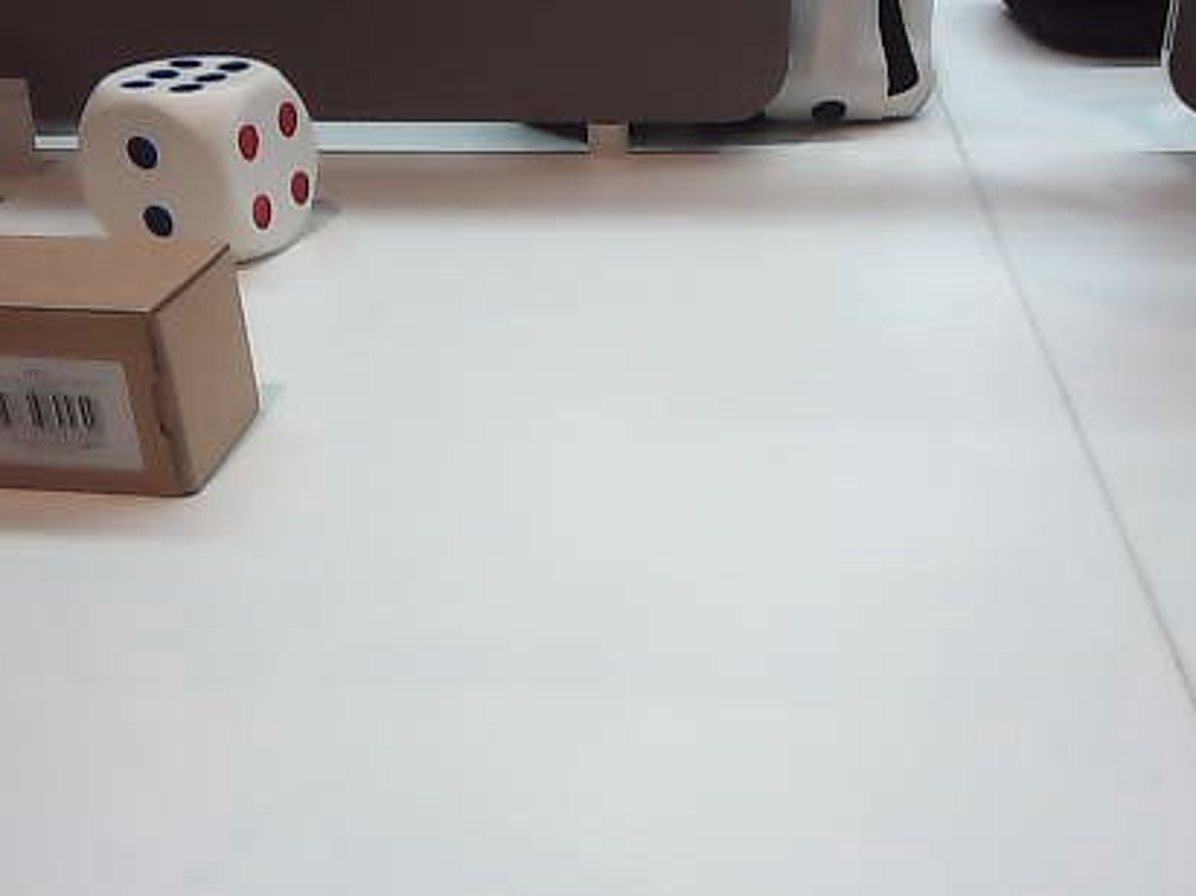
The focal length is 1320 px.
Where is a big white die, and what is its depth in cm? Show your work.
Position in the image: (199, 149)
Opposite edges: (82, 158), (315, 158)
Size in the image = 315 - 82 = 233 px
Real size ≈ 10.5 cm
Depth = focal length · real size / size in the image = 1320 · 10.5 / 233 = 59.5 cm
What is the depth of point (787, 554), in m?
0.404
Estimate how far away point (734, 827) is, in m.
0.307
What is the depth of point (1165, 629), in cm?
36.8
